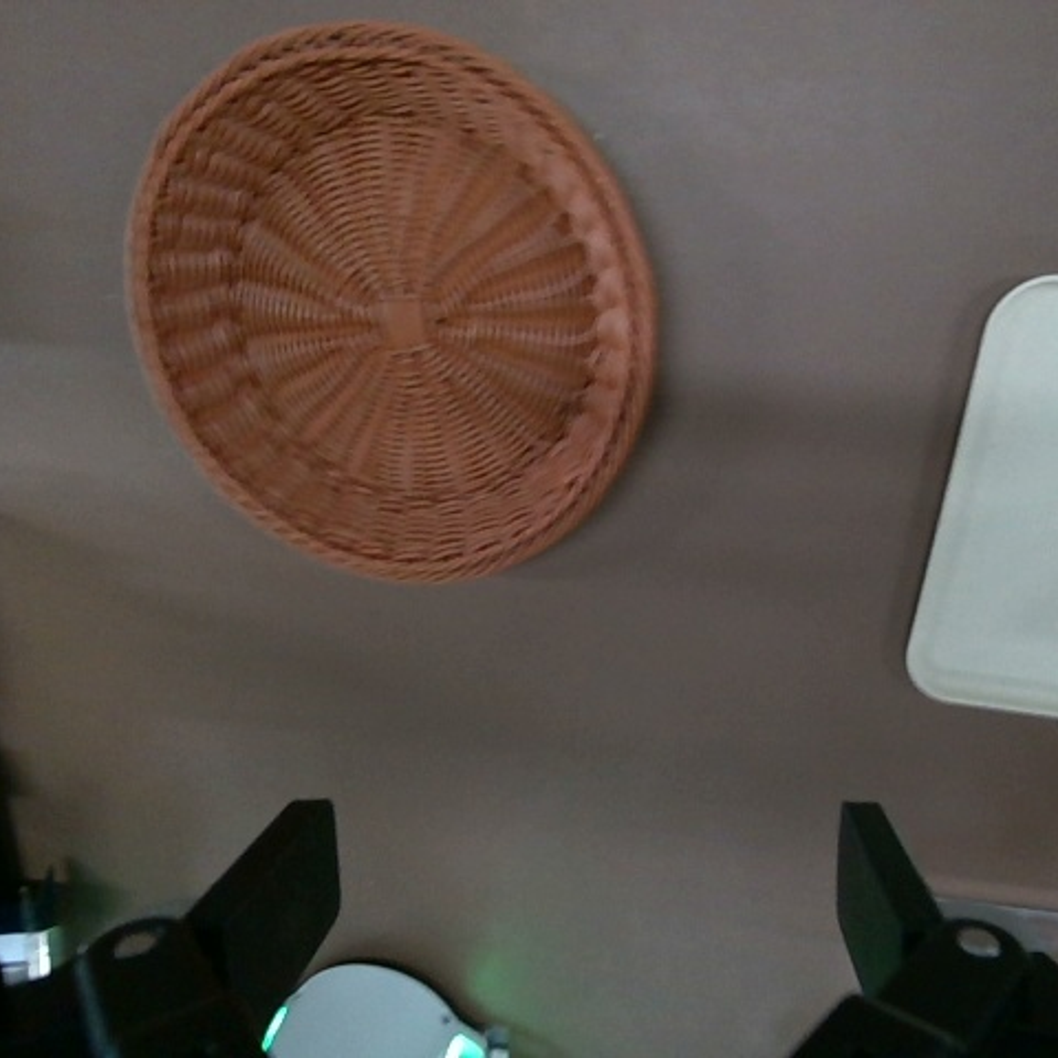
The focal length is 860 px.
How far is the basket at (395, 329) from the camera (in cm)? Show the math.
Actual span ~ 28.6 cm
Edge pixels: (133, 303), (653, 303)
Span in the image = 653 - 133 = 520 px
Distance from the camera = focal length * actual span / span in the image = 860 * 28.6 / 520 = 47.3 cm
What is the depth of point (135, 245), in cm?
45.1
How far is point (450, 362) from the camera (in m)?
0.500
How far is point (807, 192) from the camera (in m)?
0.458
